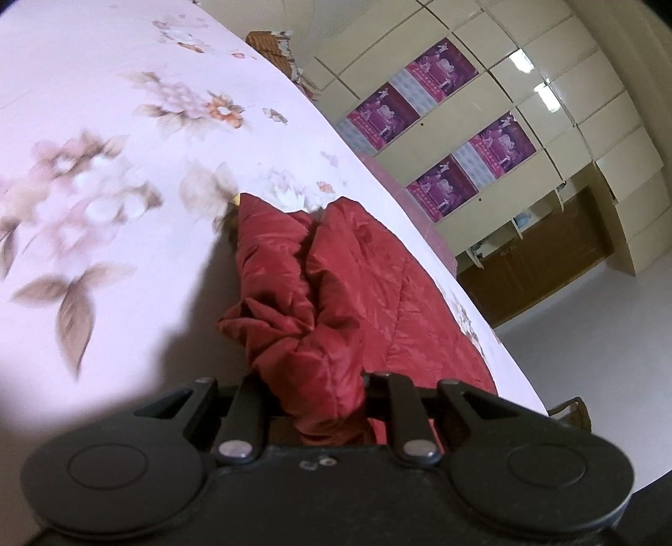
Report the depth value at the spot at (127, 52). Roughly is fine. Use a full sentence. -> The camera sees the spot at (127, 52) at a depth of 0.2 metres.
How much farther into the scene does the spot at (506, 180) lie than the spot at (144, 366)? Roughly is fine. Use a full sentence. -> The depth of the spot at (506, 180) exceeds that of the spot at (144, 366) by 2.1 metres.
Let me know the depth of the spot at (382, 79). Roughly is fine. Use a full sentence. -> The distance from the camera to the spot at (382, 79) is 2.1 metres.
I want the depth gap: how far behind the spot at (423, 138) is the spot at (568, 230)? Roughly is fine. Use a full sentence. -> The offset in depth of the spot at (568, 230) relative to the spot at (423, 138) is 0.4 metres.
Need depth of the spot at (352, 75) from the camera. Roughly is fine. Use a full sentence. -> The spot at (352, 75) lies at roughly 2.1 metres from the camera.
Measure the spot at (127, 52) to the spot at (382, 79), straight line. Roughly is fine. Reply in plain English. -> Straight-line distance, the spot at (127, 52) to the spot at (382, 79): 2.4 metres.
